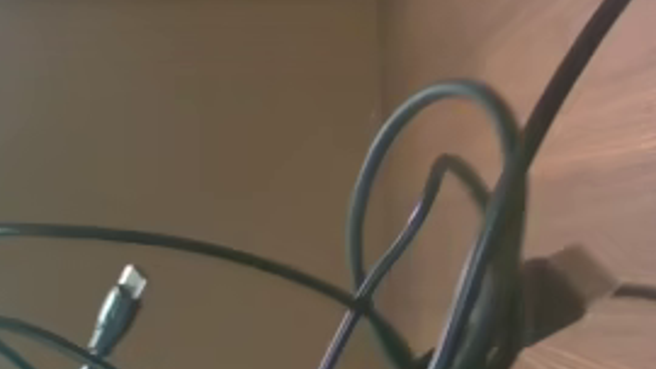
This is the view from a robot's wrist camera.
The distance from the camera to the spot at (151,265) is 963 millimetres.
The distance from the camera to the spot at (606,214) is 519 millimetres.
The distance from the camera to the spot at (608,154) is 516 millimetres.
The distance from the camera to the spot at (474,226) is 724 millimetres.
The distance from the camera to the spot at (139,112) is 968 millimetres.
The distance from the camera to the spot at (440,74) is 810 millimetres.
